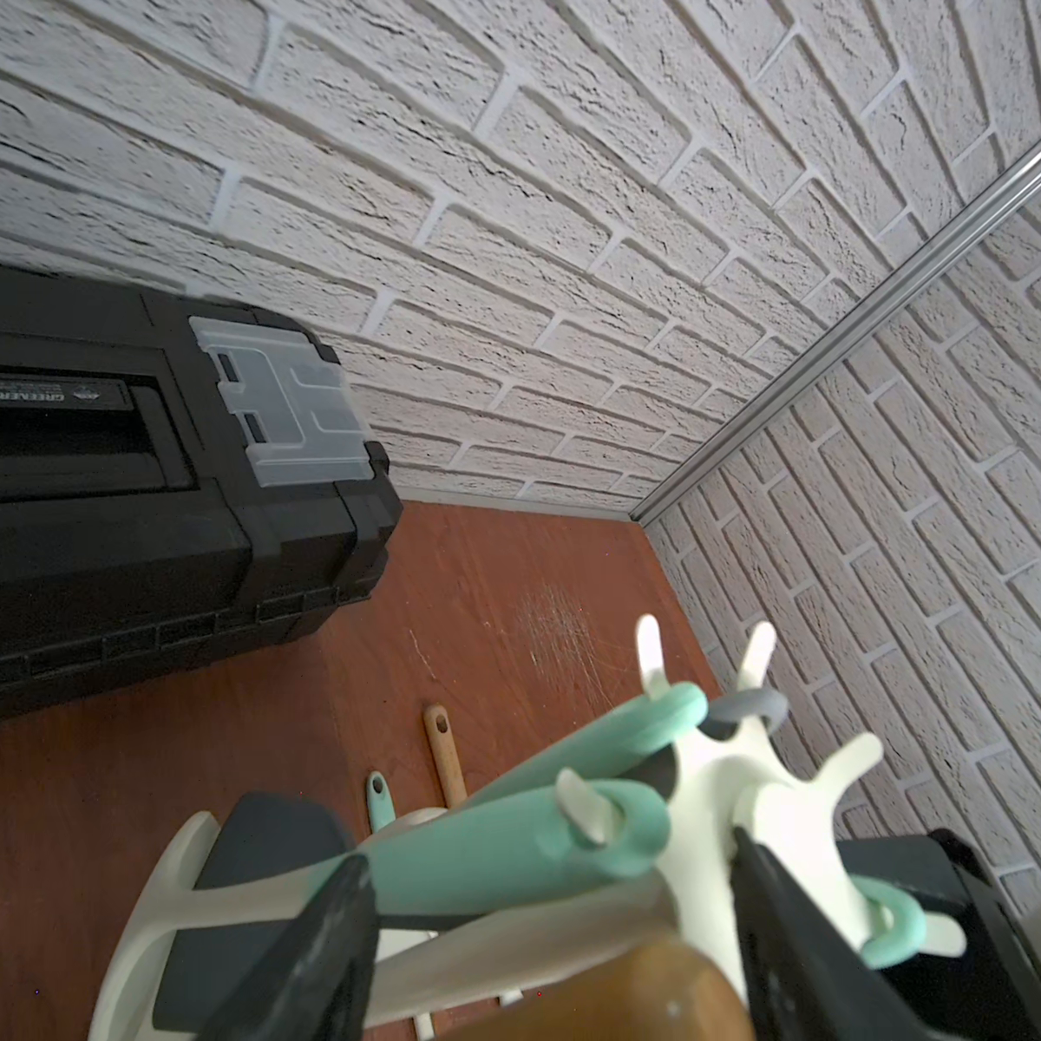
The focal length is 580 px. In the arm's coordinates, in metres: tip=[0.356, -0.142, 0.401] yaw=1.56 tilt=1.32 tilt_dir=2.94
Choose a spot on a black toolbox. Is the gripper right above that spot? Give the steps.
Black toolbox: at (49, 511)
Spot straight below the gripper: below the picture
Offset right in the picture: about -0.145 m
Offset up in the picture: about 0.173 m
Picture right, in the arm's axes = (cos(yaw), sin(yaw)) = (cos(1.56), sin(1.56)) = (0.011, 1.000)
Picture up, in the arm's axes = (-sin(yaw), cos(yaw)) = (-1.000, 0.011)
Move = offset right * picture right + offset up * picture up = -0.145 * (0.011, 1.000) + 0.173 * (-1.000, 0.011) = (-0.175, -0.143) m
Goal = tip + move = (0.356, -0.142) + (-0.175, -0.143) = (0.181, -0.285) m
Distance to move = sqrt((-0.175)^2 + (-0.143)^2) = 0.226 m
Lined up (within 0.02 m)? 0.226 >= 0.02, so no
